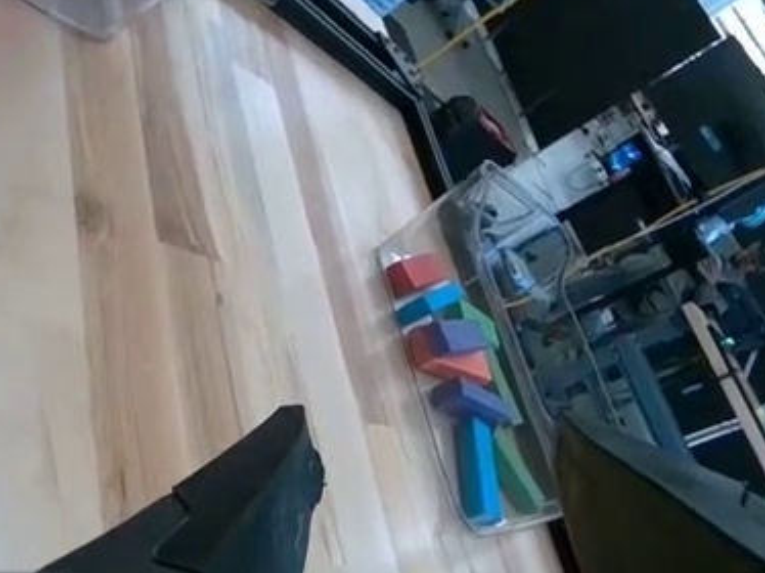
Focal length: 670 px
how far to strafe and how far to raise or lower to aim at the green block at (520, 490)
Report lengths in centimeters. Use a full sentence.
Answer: To line the gripper up with the green block at (520, 490), it should move 9.4 centimetres to the right and 24.2 centimetres down.
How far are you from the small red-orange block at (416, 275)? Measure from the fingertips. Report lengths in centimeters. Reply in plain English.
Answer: Straight-line range from the fingertips to the small red-orange block at (416, 275): 40.3 centimetres.
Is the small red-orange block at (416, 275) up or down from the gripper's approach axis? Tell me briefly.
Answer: It's down.
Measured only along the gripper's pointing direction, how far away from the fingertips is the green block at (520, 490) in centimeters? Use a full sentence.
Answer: Counting only the direction the gripper points, the green block at (520, 490) is ahead of the jaw tips by 33.1 centimetres.
